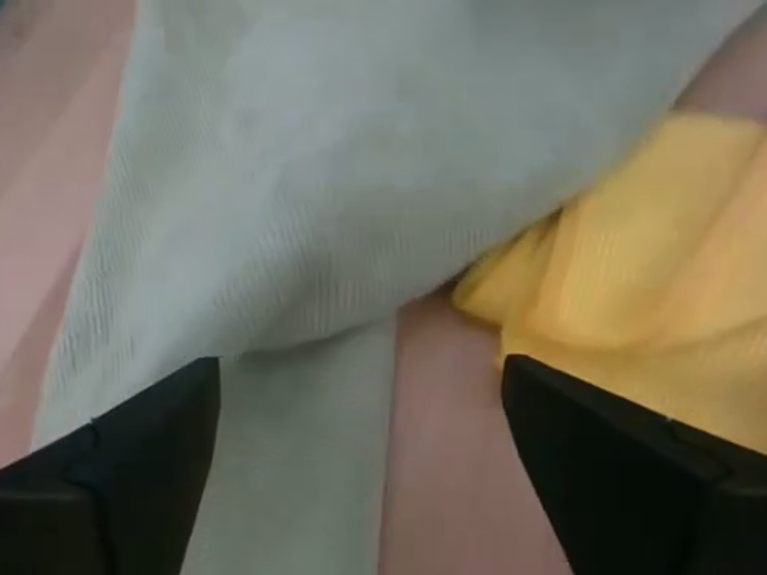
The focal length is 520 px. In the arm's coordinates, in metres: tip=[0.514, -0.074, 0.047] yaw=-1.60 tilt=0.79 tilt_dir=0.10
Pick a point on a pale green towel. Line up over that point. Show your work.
Pale green towel: at (353, 134)
Spot straight below the gripper: (372, 419)
Offset right in the picture: about -0.001 m
Offset up in the picture: about 0.069 m
Picture right, in the arm's axes = (cos(yaw), sin(yaw)) = (cos(-1.60), sin(-1.60)) = (-0.029, -1.000)
Picture up, in the arm's axes = (-sin(yaw), cos(yaw)) = (1.000, -0.029)
Move = offset right * picture right + offset up * picture up = -0.001 * (-0.029, -1.000) + 0.069 * (1.000, -0.029) = (0.069, -0.001) m
Goal = tip + move = (0.514, -0.074) + (0.069, -0.001) = (0.583, -0.075) m
Distance to move = sqrt(0.069^2 + (-0.001)^2) = 0.069 m
Already lined up (within 0.02 m)? 0.069 >= 0.02, so no
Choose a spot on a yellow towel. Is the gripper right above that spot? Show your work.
Yellow towel: at (655, 289)
Spot straight below the gripper: (372, 419)
Offset right in the picture: about 0.077 m
Offset up in the picture: about 0.028 m
Picture right, in the arm's axes = (cos(yaw), sin(yaw)) = (cos(-1.60), sin(-1.60)) = (-0.029, -1.000)
Picture up, in the arm's axes = (-sin(yaw), cos(yaw)) = (1.000, -0.029)
Move = offset right * picture right + offset up * picture up = 0.077 * (-0.029, -1.000) + 0.028 * (1.000, -0.029) = (0.026, -0.078) m
Goal = tip + move = (0.514, -0.074) + (0.026, -0.078) = (0.540, -0.152) m
Distance to move = sqrt(0.026^2 + (-0.078)^2) = 0.082 m
Lined up (within 0.02 m)? 0.082 >= 0.02, so no
